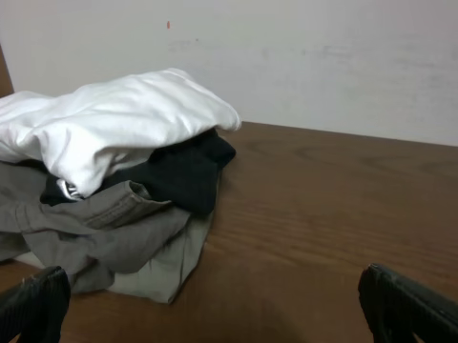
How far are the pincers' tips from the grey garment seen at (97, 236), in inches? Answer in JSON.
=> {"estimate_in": 6.9}
